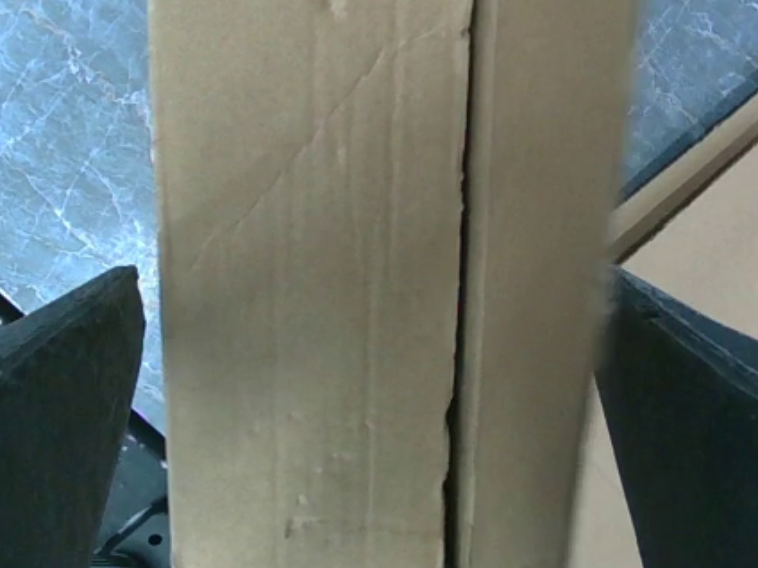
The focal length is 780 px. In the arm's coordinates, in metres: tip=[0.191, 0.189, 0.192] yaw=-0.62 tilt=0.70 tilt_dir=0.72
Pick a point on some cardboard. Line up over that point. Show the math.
Cardboard: at (277, 240)
Spot straight below the gripper: (284, 146)
Offset right in the picture ≈ -0.017 m
Offset up in the picture ≈ 0.011 m (measured in the arm's xy plane; from this camera angle, the point appears below the landing spot)
Picture right, in the arm's axes = (cos(yaw), sin(yaw)) = (cos(-0.62), sin(-0.62)) = (0.814, -0.581)
Picture up, in the arm's axes = (-sin(yaw), cos(yaw)) = (0.581, 0.814)
Move = offset right × picture right + offset up × picture up = -0.017 × (0.814, -0.581) + 0.011 × (0.581, 0.814) = (-0.007, 0.019) m
Goal = tip + move = (0.191, 0.189) + (-0.007, 0.019) = (0.184, 0.208) m
Distance to move = √((-0.007)² + 0.019²) = 0.02025 m
Already lined up (within 0.02 m)? 0.02025 ≥ 0.02, so no
